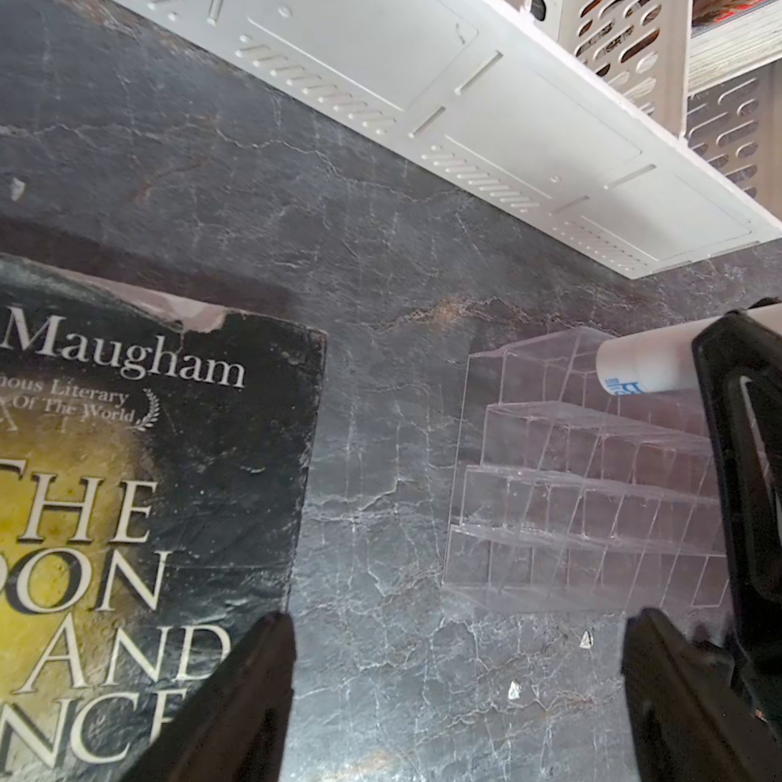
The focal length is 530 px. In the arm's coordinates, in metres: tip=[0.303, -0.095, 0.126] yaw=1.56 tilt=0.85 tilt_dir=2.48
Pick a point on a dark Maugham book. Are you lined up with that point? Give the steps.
Dark Maugham book: at (12, 446)
Where the gripper would land, going straight down: (296, 548)
Offset right in the picture ≈ -0.074 m
Offset up in the picture ≈ 0.031 m
Picture right, in the arm's axes = (cos(yaw), sin(yaw)) = (cos(1.56), sin(1.56)) = (0.011, 1.000)
Picture up, in the arm's axes = (-sin(yaw), cos(yaw)) = (-1.000, 0.011)
Move = offset right * picture right + offset up * picture up = -0.074 * (0.011, 1.000) + 0.031 * (-1.000, 0.011) = (-0.032, -0.074) m
New position = tip + move = (0.303, -0.095) + (-0.032, -0.074) = (0.271, -0.169) m
Distance to move = sqrt((-0.032)^2 + (-0.074)^2) = 0.081 m
Lined up (within 0.02 m)? 0.081 >= 0.02, so no
